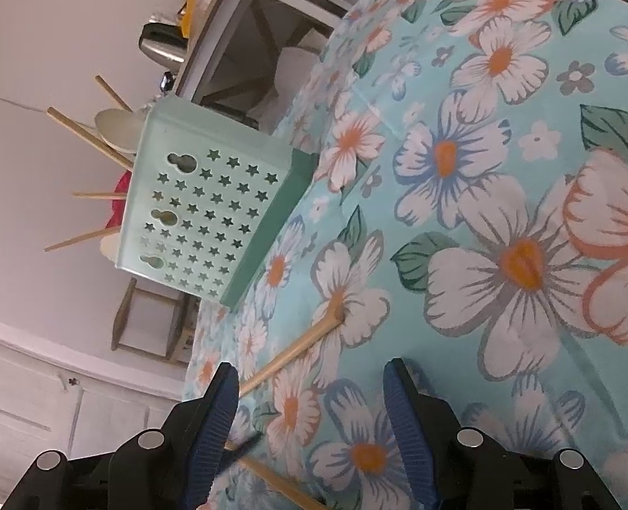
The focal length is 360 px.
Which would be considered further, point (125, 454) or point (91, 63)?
point (91, 63)

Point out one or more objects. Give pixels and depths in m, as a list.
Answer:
- metal kettle [161,45]: 0.881 m
- mint basket [204,204]: 0.284 m

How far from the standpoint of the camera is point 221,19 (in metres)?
0.713

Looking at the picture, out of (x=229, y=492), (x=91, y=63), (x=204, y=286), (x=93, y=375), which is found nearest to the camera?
(x=229, y=492)

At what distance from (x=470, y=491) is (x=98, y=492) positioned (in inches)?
3.28

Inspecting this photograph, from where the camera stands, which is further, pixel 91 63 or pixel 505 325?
pixel 91 63

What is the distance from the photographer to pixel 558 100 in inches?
3.85

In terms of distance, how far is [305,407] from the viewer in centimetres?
16.2

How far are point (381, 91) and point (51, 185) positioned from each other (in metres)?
2.342

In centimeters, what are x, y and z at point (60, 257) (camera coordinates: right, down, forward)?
(-138.5, -1.7, 159.4)

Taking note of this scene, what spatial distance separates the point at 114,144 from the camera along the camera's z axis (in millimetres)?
237

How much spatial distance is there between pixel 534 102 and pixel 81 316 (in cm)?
190.6

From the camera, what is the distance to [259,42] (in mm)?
1568

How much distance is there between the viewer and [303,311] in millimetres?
199

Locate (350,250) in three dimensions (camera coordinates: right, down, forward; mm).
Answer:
(18, -2, 180)

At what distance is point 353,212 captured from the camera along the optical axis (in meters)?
0.189

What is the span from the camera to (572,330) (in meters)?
0.074

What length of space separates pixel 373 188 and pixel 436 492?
0.148 metres
